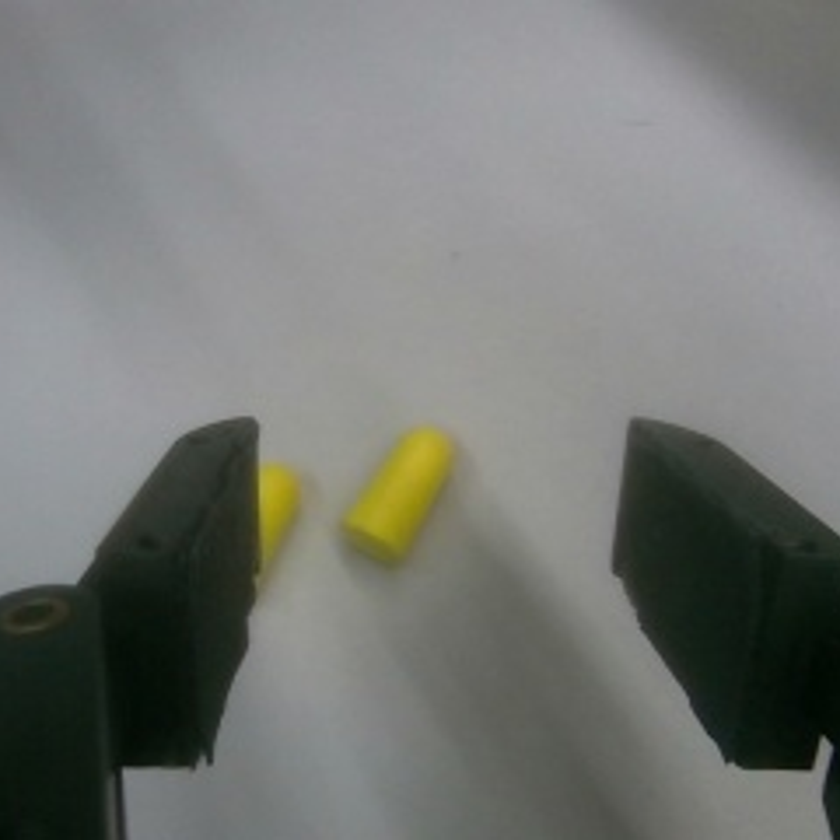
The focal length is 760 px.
Question: Width of the small yellow capsule located at column 383, row 519 please. Answer in a sentence.
Answer: To fit around the small yellow capsule located at column 383, row 519, the fingers should spread 11 millimeters.

Question: Estimate depth: the small yellow capsule located at column 383, row 519. Answer in a sentence.
Answer: From where the picture was taken, the small yellow capsule located at column 383, row 519 is about 128 millimeters away.

Question: how long is the thing, the small yellow capsule located at column 383, row 519
Answer in a sentence.
Answer: A ruler laid along the small yellow capsule located at column 383, row 519 would read about 25 millimeters.

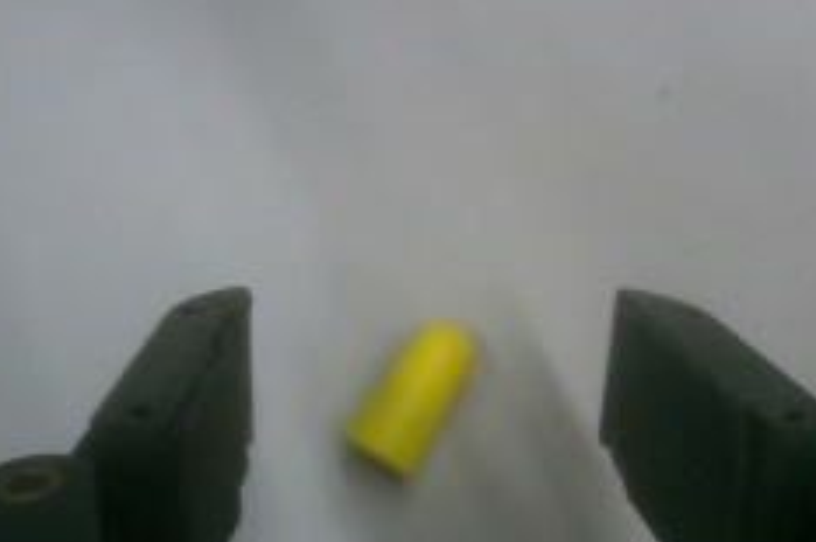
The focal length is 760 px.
Question: Estimate depth: the small yellow capsule. Answer in a sentence.
Answer: From where the picture was taken, the small yellow capsule is about 113 millimeters away.

